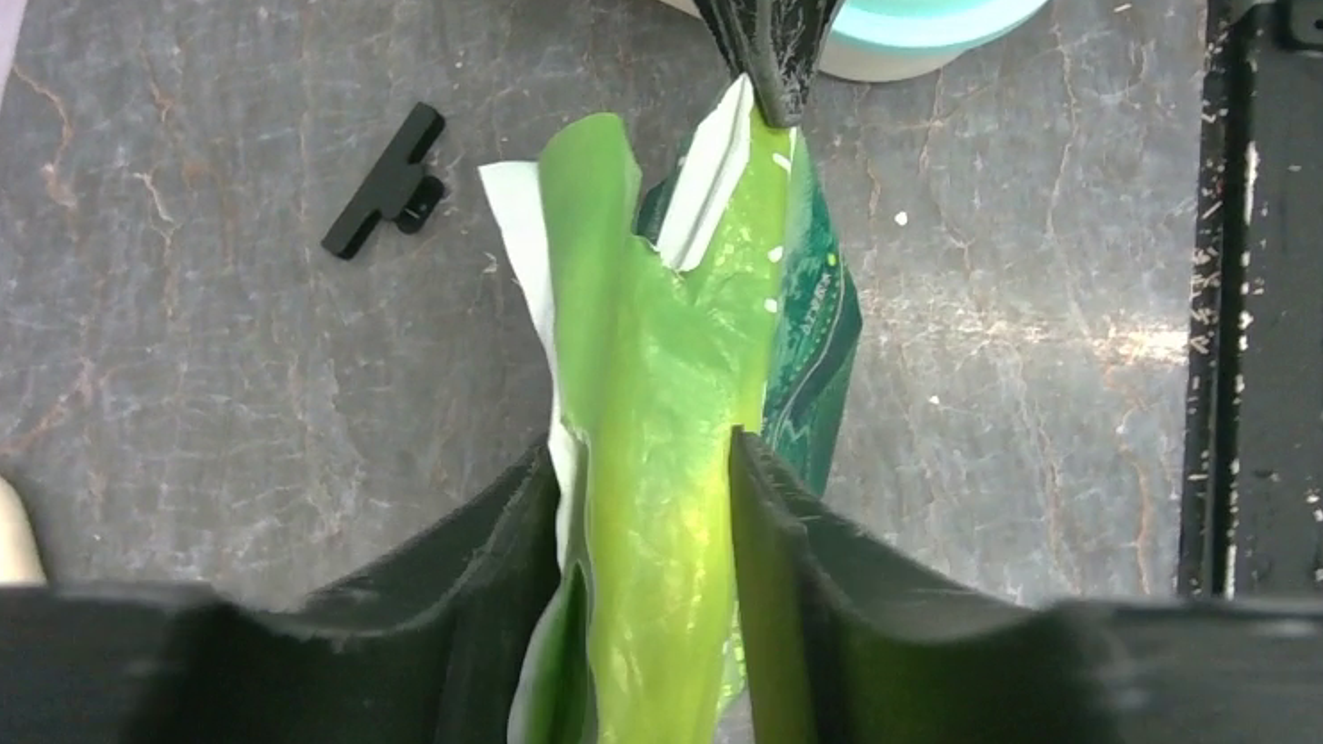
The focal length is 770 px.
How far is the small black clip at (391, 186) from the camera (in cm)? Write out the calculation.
True size: about 4.0 cm
Opposite edges: (370, 172), (429, 213)
Size in pixels = sqrt((429 - 370)^2 + (213 - 172)^2) = 72 px
Depth = focal length * true size / size in pixels = 770 * 4.0 / 72 = 42.8 cm
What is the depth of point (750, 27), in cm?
19.8
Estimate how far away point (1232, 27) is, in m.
0.41
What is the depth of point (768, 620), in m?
0.10
